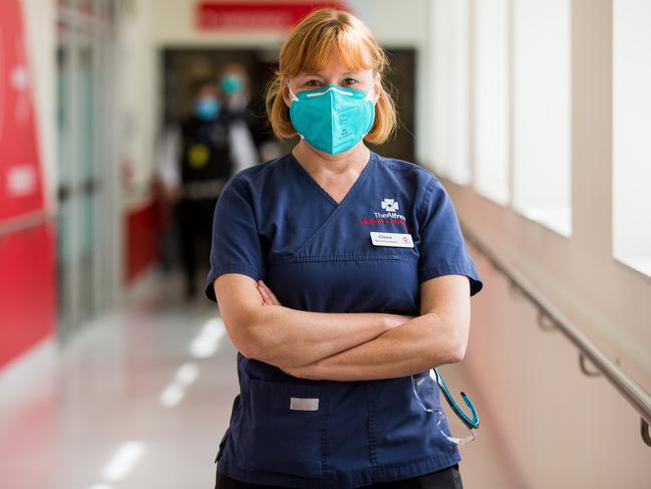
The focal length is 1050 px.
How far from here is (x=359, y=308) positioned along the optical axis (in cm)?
191

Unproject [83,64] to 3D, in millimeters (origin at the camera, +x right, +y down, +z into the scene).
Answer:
(-1911, -1420, 8281)

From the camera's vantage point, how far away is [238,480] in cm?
191

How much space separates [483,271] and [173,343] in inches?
108

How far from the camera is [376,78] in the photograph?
2.07 m

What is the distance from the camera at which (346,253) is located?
189cm

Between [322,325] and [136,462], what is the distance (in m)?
3.19

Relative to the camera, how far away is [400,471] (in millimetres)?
1860

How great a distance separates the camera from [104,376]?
6.64 meters

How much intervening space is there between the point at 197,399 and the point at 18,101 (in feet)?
6.77

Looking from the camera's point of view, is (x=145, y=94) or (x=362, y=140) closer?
(x=362, y=140)

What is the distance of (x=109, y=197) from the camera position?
912cm

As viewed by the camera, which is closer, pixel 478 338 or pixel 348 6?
pixel 478 338

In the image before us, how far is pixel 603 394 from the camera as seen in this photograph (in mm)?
3072

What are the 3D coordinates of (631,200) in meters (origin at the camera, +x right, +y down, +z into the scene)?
(0.90, -0.13, 3.09)

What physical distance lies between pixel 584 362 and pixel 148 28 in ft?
29.3

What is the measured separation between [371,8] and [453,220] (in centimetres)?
990

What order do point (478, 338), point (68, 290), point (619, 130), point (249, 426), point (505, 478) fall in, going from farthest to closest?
point (68, 290) > point (478, 338) > point (505, 478) > point (619, 130) > point (249, 426)

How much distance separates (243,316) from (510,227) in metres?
3.39

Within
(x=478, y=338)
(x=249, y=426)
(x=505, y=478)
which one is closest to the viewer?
(x=249, y=426)

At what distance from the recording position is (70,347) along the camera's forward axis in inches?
294

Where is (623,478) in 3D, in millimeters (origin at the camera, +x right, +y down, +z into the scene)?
(805, 632, 2830)

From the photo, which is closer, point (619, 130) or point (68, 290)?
point (619, 130)
